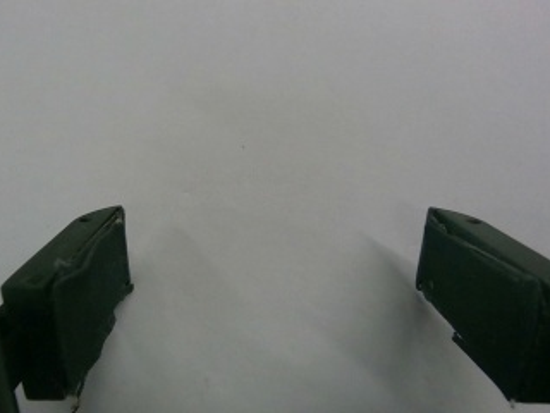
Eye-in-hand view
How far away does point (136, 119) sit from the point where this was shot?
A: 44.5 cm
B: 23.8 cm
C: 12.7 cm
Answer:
C
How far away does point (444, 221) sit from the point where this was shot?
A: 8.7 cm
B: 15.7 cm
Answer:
A
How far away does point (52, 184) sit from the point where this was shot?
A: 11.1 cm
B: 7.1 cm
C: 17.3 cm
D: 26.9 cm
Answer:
A
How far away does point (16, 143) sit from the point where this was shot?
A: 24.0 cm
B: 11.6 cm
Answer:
B
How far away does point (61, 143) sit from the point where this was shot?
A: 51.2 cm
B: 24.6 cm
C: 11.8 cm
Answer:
C
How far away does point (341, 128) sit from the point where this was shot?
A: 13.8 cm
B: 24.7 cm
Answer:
A
